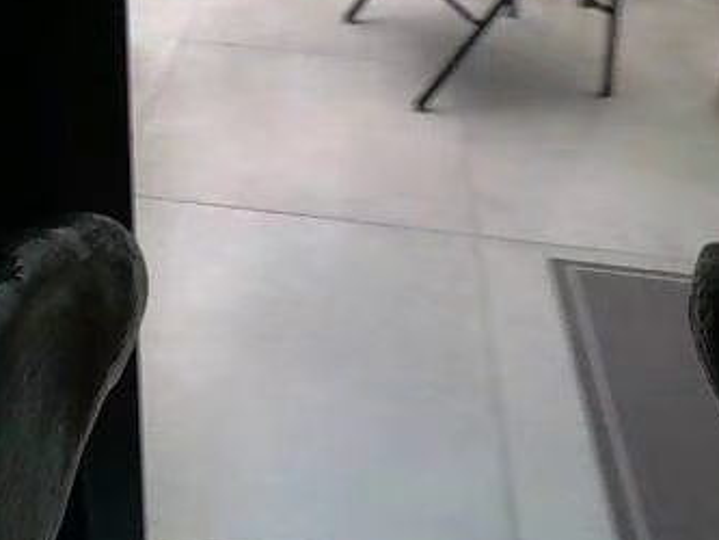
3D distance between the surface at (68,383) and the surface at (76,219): 2.1 cm
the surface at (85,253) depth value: 9.1 cm
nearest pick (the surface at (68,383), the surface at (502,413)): the surface at (68,383)
